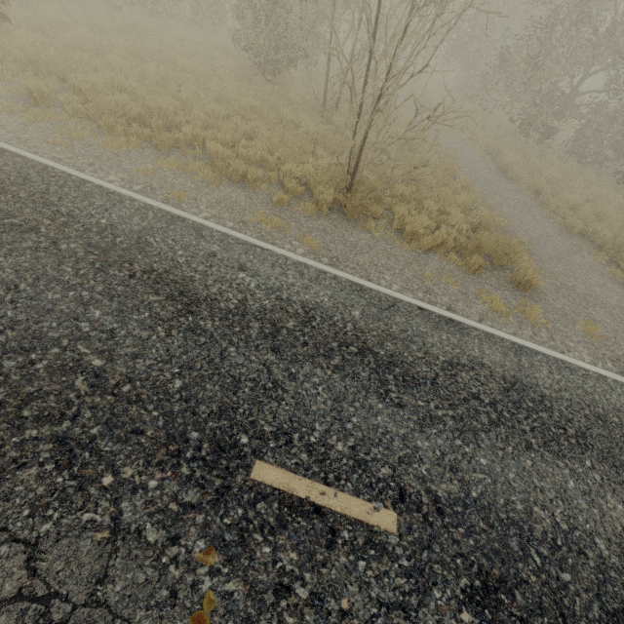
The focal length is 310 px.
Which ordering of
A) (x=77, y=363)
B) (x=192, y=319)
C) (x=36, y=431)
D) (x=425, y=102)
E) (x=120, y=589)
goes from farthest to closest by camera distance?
(x=425, y=102) > (x=192, y=319) > (x=77, y=363) > (x=36, y=431) > (x=120, y=589)

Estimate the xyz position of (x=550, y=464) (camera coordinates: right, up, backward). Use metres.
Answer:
(3.03, -1.94, -3.96)

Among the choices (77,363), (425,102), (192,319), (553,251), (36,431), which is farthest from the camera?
(425,102)

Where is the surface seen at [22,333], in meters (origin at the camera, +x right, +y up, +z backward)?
(-3.15, -0.24, -3.40)

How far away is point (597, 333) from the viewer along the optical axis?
6.80m

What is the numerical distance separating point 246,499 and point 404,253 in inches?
230

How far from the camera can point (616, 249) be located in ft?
34.4

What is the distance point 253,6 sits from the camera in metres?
11.5

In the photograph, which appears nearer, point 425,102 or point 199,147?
point 199,147

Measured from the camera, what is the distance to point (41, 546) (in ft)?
7.75

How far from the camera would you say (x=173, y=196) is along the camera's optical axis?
618cm

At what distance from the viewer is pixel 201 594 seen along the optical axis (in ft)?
7.89

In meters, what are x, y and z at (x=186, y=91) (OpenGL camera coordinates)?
(-4.12, 7.26, -10.25)

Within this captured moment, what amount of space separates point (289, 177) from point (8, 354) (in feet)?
20.2

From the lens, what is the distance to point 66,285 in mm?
3961

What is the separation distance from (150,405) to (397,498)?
2.73 meters

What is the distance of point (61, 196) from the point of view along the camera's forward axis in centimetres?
515

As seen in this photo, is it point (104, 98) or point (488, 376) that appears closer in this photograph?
point (488, 376)

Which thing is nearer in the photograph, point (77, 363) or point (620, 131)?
point (77, 363)

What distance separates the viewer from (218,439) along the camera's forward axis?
3.17m

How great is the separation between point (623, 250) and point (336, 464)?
42.0 feet

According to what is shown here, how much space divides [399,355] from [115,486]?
366 centimetres

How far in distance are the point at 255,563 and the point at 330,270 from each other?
4.28 meters
